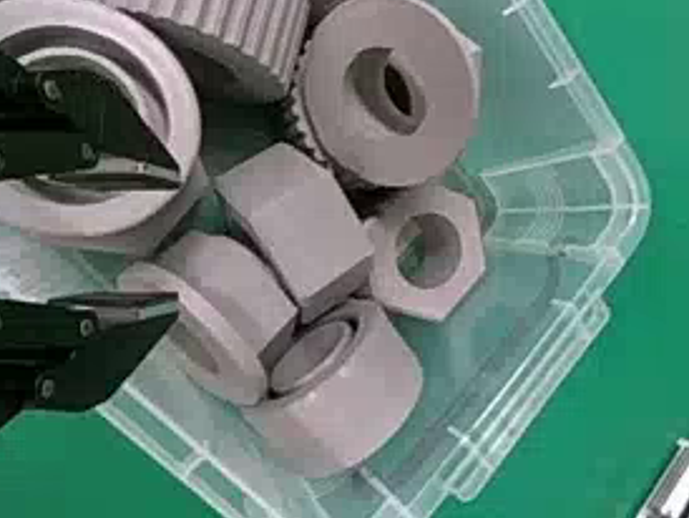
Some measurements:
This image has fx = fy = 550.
width of the hex nut at (287,202)? Give it in cm.
5.1 cm.
Along its longest axis, how long is the hex nut at (287,202)? Give it in cm.
9.5 cm.
